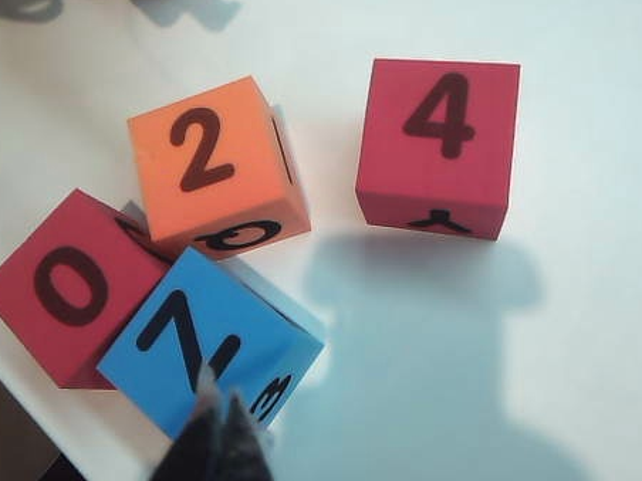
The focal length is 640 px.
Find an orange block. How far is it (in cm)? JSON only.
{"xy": [222, 195], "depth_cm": 22.6}
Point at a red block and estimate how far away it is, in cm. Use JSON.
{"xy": [70, 287], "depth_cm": 22.9}
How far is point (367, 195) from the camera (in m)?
0.220
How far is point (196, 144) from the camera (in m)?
0.235
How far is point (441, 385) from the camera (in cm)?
23.7
